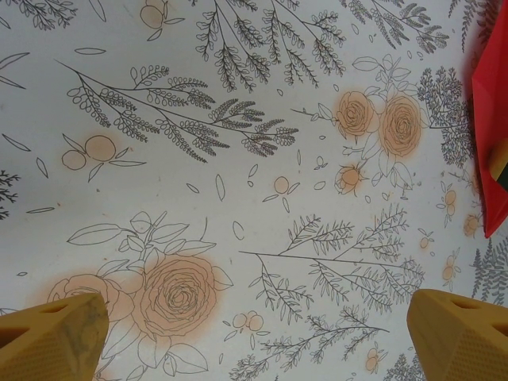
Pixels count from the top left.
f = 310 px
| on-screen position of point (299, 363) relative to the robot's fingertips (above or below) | below |
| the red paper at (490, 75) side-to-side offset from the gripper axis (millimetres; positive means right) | +171 |
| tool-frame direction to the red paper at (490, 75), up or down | up |
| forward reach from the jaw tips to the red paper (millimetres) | 172 |
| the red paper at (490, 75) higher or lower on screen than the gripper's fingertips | higher |
